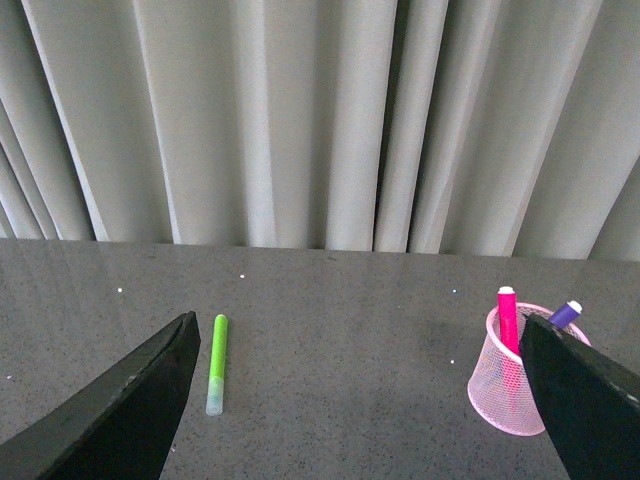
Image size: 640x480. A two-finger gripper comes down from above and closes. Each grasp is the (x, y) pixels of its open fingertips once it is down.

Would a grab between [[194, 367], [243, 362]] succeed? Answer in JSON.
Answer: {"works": true}

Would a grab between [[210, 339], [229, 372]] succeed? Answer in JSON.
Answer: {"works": false, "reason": "slips"}

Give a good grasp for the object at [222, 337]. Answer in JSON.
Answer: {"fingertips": [[202, 360], [236, 358]]}

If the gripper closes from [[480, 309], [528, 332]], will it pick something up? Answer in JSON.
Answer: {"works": true}

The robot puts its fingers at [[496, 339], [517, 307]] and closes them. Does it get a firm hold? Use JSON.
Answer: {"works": true}

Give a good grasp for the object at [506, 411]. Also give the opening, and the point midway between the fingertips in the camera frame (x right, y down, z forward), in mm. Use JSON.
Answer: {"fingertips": [[484, 331], [529, 318]], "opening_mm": 54, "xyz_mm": [169, 71, 357]}

